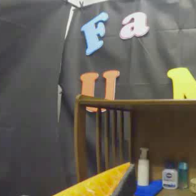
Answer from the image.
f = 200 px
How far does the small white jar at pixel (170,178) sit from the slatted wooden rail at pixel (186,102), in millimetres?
453
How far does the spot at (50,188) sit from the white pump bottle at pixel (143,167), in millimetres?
876
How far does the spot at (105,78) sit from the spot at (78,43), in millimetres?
483
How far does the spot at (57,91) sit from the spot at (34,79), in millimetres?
229
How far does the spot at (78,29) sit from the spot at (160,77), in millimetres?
943
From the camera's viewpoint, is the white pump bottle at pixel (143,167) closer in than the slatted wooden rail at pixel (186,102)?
no
